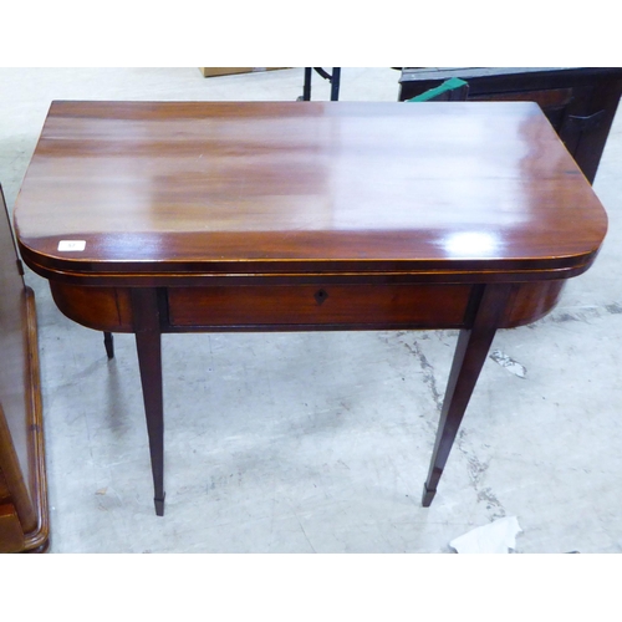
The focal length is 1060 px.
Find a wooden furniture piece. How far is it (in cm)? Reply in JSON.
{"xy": [304, 227], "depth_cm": 177.4}
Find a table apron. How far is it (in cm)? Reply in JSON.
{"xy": [304, 306], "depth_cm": 181.7}
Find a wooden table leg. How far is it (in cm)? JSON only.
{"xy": [152, 381], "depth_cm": 195.8}
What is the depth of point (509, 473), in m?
2.356
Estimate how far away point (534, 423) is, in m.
2.471
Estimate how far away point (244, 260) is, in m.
1.701
